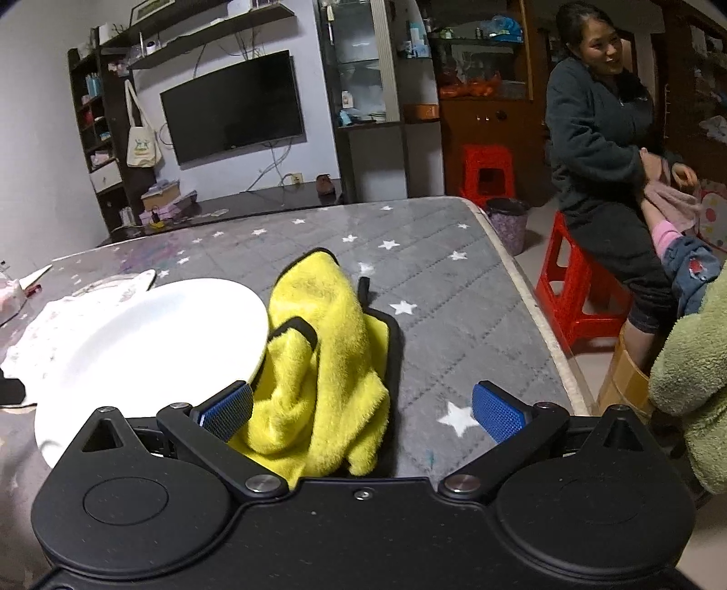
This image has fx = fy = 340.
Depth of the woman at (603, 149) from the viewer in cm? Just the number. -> 59.9
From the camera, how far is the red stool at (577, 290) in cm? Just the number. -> 91.3
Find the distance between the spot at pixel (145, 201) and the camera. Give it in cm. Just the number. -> 206.5
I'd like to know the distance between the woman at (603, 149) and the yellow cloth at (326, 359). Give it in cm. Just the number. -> 81.7
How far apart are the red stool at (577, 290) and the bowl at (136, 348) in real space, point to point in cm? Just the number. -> 109.1
